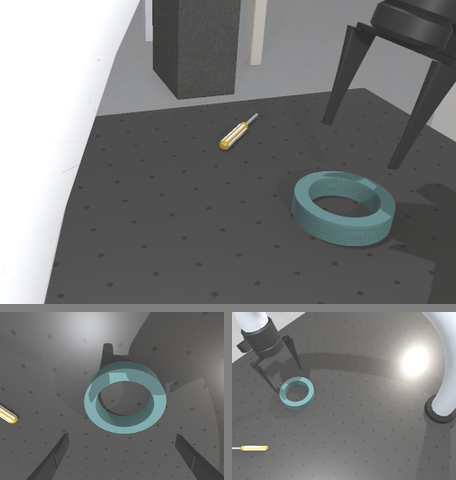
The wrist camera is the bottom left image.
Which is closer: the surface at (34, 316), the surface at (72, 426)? The surface at (34, 316) sits closer.
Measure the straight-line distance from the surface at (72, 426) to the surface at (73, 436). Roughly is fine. It comes to 0.03 metres.
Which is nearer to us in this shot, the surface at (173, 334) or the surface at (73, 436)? It's the surface at (173, 334).
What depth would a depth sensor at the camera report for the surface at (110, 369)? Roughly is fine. The depth is 0.15 metres.
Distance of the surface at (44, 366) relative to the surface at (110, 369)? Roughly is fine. 0.09 metres or so.
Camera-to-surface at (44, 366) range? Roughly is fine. About 0.17 metres.
